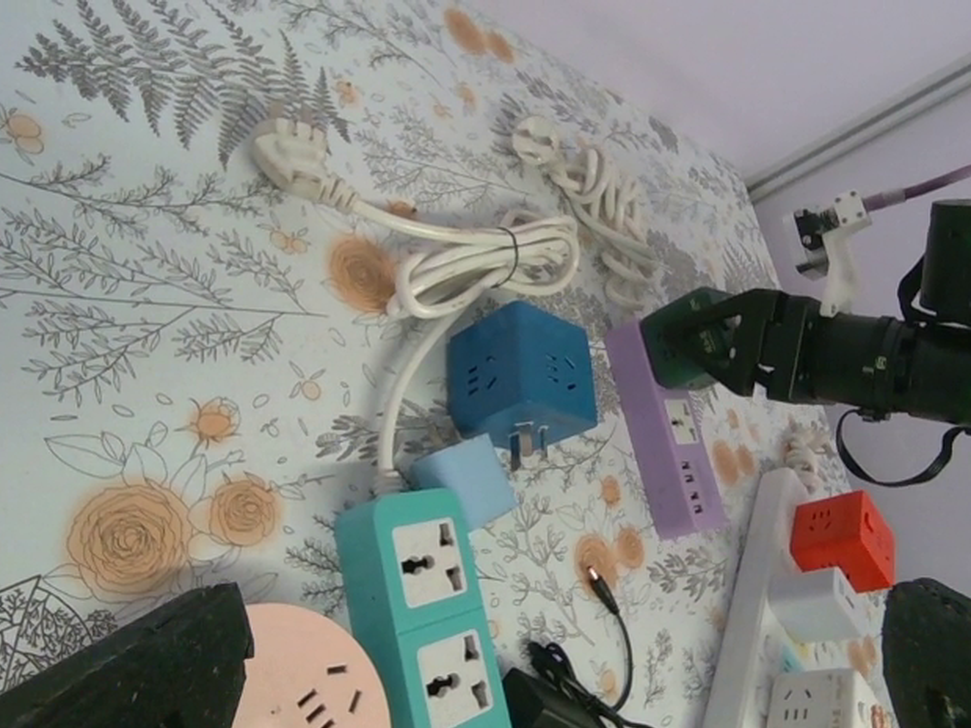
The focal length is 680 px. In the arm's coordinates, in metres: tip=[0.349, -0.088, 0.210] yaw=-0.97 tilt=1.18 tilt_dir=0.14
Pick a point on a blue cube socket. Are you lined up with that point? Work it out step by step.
Blue cube socket: at (518, 356)
Spot straight below the gripper: (100, 706)
Offset right in the picture ≈ 0.125 m
Offset up in the picture ≈ 0.164 m
Picture right, in the arm's axes = (cos(yaw), sin(yaw)) = (cos(-0.97), sin(-0.97)) = (0.565, -0.825)
Picture up, in the arm's axes = (-sin(yaw), cos(yaw)) = (0.825, 0.565)
Move = offset right * picture right + offset up * picture up = 0.125 * (0.565, -0.825) + 0.164 * (0.825, 0.565) = (0.206, -0.010) m
New position = tip + move = (0.349, -0.088) + (0.206, -0.010) = (0.555, -0.098) m
Length of the move = sqrt(0.206^2 + (-0.010)^2) = 0.206 m
Lined up (within 0.02 m)? 0.206 >= 0.02, so no
